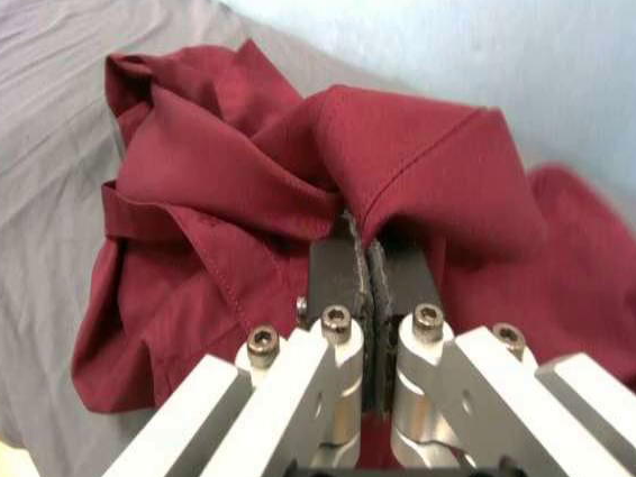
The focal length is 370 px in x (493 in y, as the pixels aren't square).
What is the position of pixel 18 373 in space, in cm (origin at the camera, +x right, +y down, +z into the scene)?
(-23.8, 8.0, 29.0)

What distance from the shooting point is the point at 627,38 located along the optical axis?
0.444 metres

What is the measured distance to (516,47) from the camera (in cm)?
51.1

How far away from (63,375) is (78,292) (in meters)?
0.059

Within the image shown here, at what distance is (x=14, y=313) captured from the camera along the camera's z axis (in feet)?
1.019

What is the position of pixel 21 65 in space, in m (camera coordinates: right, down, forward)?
(-0.417, -0.183, 0.509)

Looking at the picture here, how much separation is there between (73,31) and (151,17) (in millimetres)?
118

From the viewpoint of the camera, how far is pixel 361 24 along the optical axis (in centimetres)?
61.9

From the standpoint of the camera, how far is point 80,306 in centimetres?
31.4

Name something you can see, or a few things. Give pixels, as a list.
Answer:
- shirt [416,153]

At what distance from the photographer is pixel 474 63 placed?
55.0cm

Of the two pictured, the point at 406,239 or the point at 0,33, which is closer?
the point at 406,239

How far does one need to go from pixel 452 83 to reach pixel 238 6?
0.436 meters

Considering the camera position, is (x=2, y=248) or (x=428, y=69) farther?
(x=428, y=69)

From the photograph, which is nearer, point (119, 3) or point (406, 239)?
point (406, 239)

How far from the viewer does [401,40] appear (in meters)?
0.595

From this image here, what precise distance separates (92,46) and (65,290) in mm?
358

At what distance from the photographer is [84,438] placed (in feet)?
0.868
